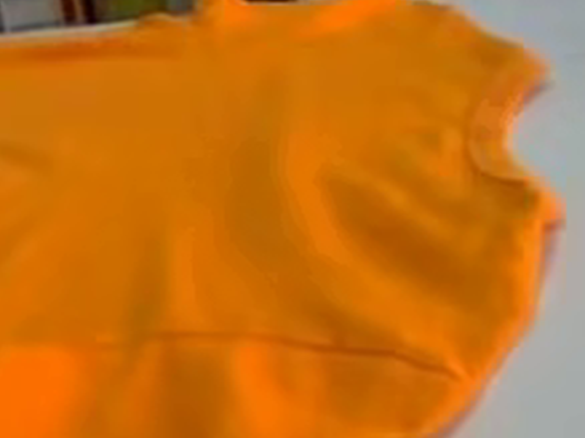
Operator: Estimate how far from the lens the spot at <487, 415> is. Tell me briefly.
Robot: It's 25.4cm away.
Operator: Compute the depth of the spot at <327, 276> in camera coordinates. Tell me briefly.
Robot: I'd estimate 31.8cm.
Operator: Of the spot at <78, 351> and the spot at <231, 1>, which is a longer way from the camera? Tell me briefly.
Robot: The more distant is the spot at <231, 1>.
Operator: What's the distance from my viewpoint to the spot at <551, 169>? Tell me briefly.
Robot: Looks like 38.2cm.
Operator: how far the spot at <385, 137> from the spot at <231, 1>
Tell me briefly.
Robot: Around 26.0cm.
Operator: I want the one farther from the camera, the spot at <385, 137> or the spot at <46, 292>. Tell me briefly.
Robot: It's the spot at <385, 137>.
